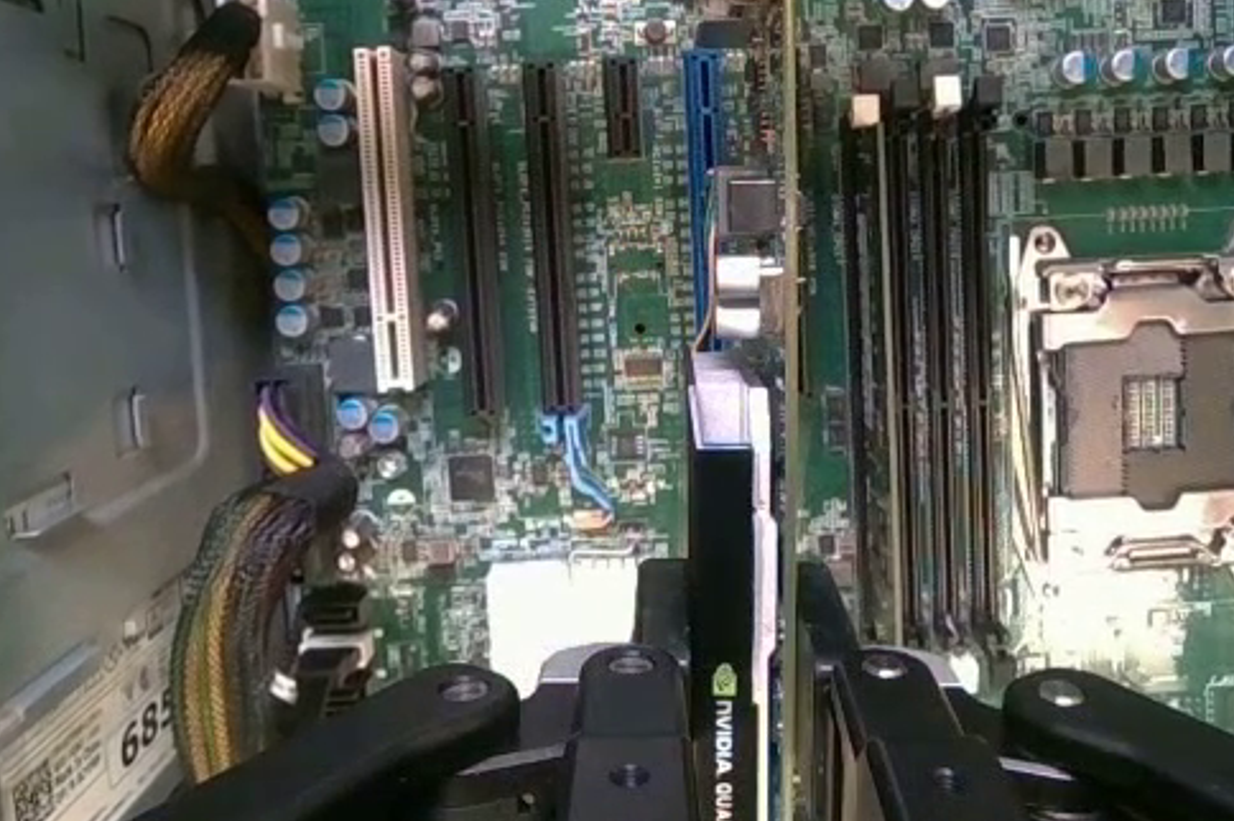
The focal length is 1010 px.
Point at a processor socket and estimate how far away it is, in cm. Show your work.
Position in the image: (1153, 363)
Edges: (1151, 258), (1158, 564)
Size in pixels = sqrt((1158 - 1151)^2 + (564 - 258)^2) = 306 px
Real size: about 8.2 cm
Depth = focal length * real size / size in pixels = 1010 * 8.2 / 306 = 27.1 cm
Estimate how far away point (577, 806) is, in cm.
8.1
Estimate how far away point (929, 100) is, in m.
0.248
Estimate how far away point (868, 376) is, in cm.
26.5
